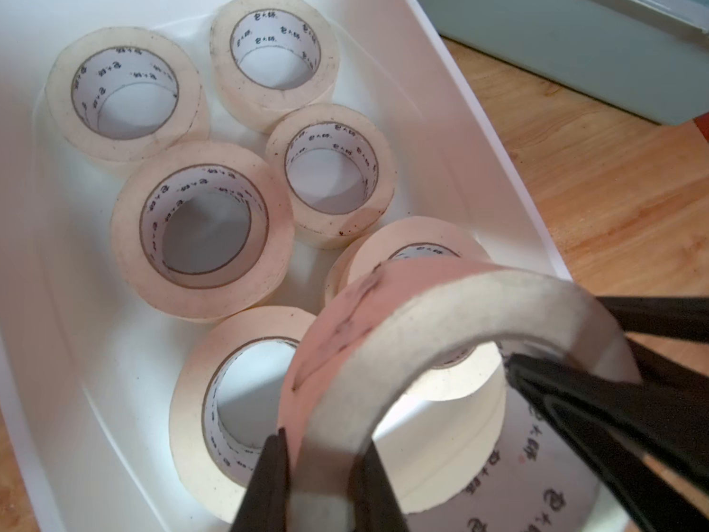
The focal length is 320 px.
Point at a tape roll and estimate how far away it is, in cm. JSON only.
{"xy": [256, 22], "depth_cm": 29.1}
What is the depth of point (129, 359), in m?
0.242
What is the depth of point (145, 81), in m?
0.279
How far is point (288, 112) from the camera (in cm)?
26.7
